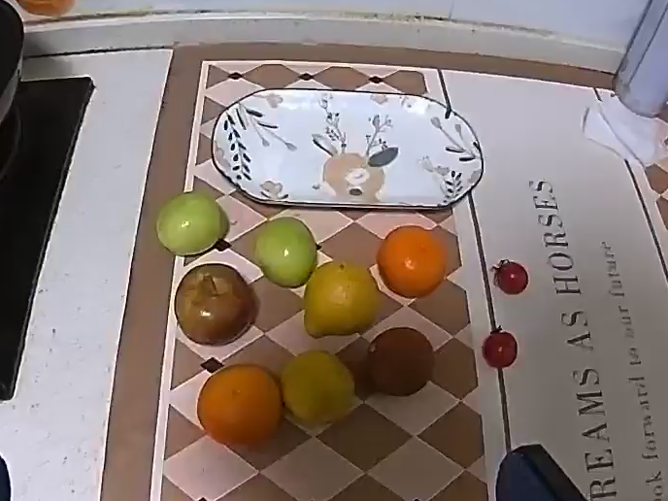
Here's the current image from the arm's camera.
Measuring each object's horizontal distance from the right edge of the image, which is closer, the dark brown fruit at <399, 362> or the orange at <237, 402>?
The dark brown fruit.
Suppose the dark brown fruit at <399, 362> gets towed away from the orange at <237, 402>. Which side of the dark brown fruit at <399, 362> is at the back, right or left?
Left.
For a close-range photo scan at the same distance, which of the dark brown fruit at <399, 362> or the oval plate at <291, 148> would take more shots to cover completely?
The oval plate.
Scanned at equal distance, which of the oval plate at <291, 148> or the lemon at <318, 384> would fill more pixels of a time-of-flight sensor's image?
The oval plate.
